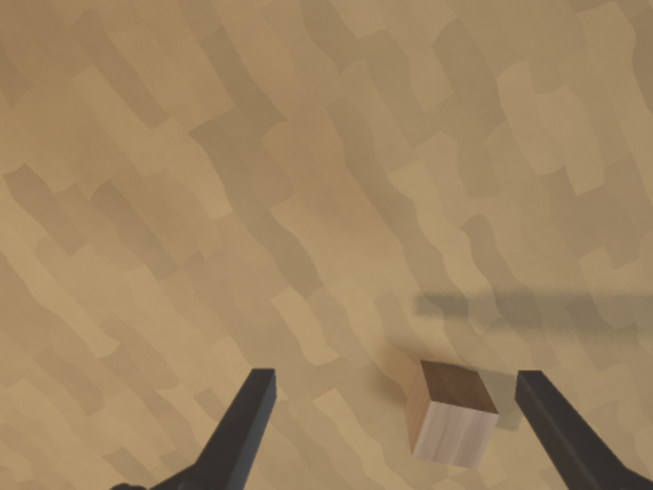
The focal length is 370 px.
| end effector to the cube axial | 0.04 meters |
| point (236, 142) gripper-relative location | Left 0.07 meters, up 0.08 meters, forward 0.07 meters |
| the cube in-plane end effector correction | Right 0.03 meters, down 0.05 meters |
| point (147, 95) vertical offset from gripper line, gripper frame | Up 0.10 meters |
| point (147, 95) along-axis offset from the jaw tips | 0.07 meters |
